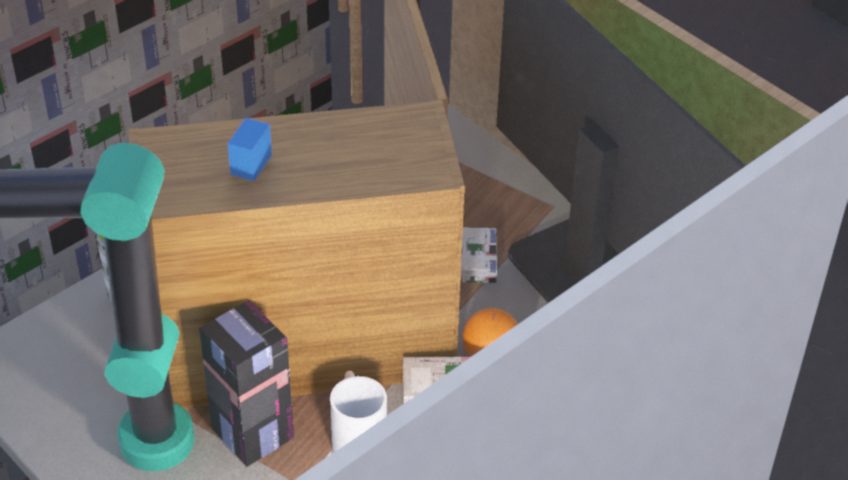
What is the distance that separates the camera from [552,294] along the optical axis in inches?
90.85

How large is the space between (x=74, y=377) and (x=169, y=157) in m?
0.397

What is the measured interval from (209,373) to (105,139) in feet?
2.205

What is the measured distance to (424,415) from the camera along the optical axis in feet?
5.142

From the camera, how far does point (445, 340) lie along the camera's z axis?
2.151m

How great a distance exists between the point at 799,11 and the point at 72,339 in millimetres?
2683

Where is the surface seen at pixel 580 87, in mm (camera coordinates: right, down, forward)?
(211, -206, 2163)

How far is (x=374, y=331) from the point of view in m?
2.115

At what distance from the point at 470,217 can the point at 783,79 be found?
1939mm

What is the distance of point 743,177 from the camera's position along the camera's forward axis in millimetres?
1805

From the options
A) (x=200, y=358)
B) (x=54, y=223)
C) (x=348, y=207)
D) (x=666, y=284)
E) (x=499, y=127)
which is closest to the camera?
(x=666, y=284)

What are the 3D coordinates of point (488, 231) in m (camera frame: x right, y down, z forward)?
(0.095, -0.013, 2.370)

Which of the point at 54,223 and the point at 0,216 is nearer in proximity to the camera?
the point at 0,216

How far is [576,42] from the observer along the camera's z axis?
6.983ft

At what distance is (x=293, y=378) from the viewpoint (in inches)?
84.88

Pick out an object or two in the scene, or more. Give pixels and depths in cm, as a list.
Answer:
- mug (355, 405): 211.4 cm
- monitor (595, 142): 213.5 cm

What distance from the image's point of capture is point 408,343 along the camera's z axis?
214.3cm

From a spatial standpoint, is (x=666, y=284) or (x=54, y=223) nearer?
(x=666, y=284)
